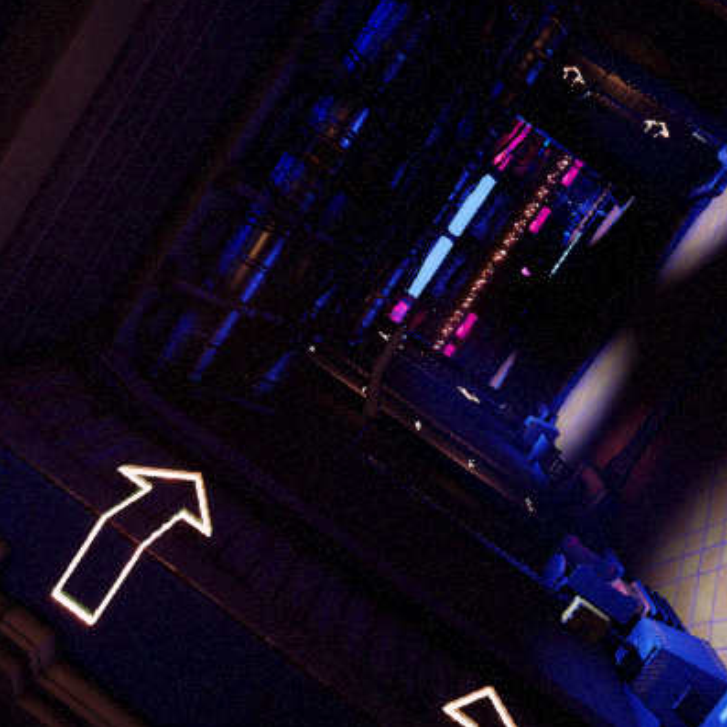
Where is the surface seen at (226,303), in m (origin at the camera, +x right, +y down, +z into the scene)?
(-1.93, -0.89, 8.40)

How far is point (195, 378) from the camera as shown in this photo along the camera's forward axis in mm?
9067

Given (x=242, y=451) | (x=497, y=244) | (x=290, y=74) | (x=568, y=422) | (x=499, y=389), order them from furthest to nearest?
(x=497, y=244) → (x=499, y=389) → (x=568, y=422) → (x=242, y=451) → (x=290, y=74)

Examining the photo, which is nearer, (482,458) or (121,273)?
(121,273)

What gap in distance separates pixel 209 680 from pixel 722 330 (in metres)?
13.2

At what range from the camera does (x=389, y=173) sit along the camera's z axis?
359 inches

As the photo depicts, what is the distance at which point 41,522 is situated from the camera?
17.7ft

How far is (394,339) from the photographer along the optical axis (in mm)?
7879

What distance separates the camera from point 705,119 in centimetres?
1929

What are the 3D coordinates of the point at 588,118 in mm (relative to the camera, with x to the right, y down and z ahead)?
(10931, -11913, 26883)

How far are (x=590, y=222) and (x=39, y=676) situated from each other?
4880 centimetres

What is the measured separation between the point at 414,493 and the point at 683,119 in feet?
57.9

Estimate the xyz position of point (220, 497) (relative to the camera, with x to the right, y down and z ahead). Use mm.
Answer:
(-1638, 1518, 7069)

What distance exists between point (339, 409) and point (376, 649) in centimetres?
728

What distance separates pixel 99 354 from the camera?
7428 millimetres

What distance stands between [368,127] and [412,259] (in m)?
9.37

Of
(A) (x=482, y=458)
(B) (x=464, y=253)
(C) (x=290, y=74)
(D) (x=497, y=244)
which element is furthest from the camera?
(D) (x=497, y=244)

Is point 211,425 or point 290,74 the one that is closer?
point 290,74

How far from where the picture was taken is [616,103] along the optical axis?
850 inches

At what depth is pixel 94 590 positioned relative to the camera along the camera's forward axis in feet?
17.6

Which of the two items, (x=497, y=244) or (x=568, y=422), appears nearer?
(x=568, y=422)

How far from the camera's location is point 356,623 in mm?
6495

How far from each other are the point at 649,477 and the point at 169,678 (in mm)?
10847
